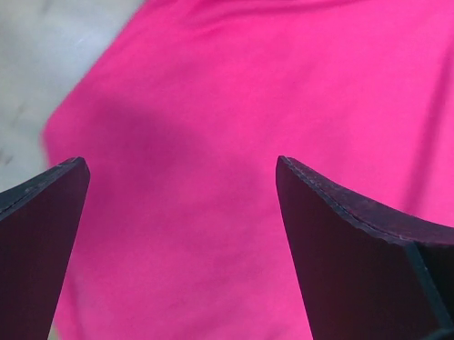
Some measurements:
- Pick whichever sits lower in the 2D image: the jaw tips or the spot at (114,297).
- The spot at (114,297).
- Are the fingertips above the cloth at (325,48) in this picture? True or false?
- False.
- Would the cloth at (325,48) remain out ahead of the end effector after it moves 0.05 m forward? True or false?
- True.
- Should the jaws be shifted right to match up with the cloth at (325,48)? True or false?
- True.
